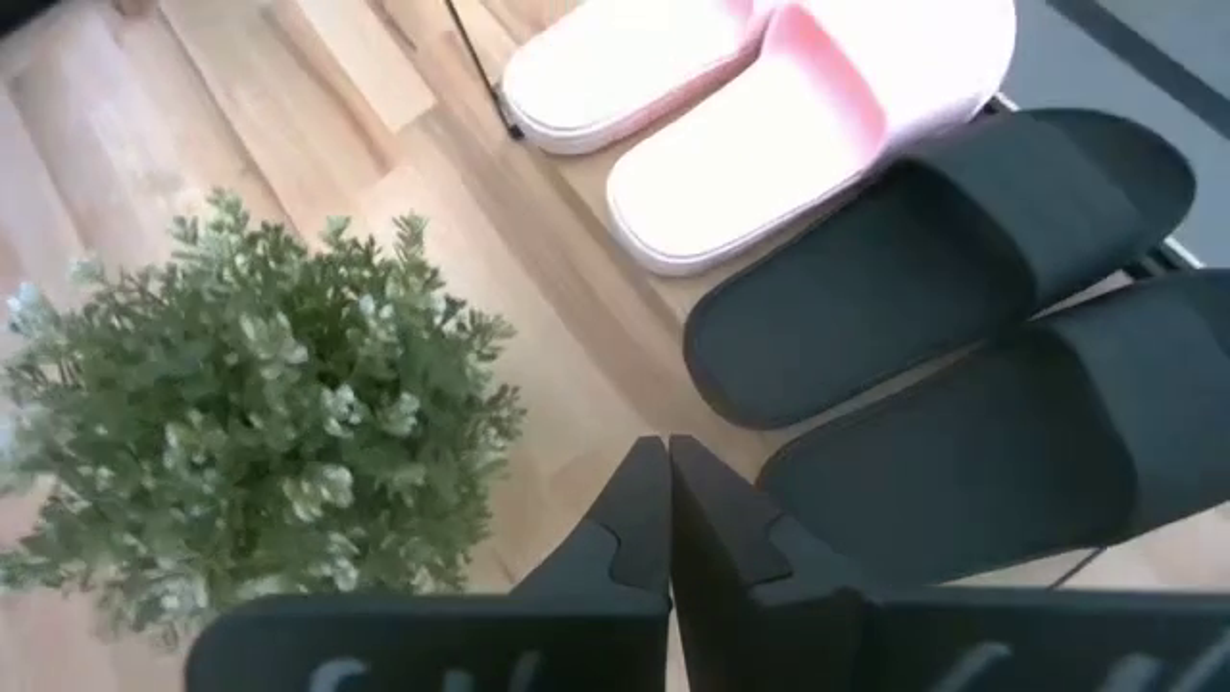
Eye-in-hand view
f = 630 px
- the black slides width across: 0.092 m
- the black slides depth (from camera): 0.297 m
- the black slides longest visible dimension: 0.256 m
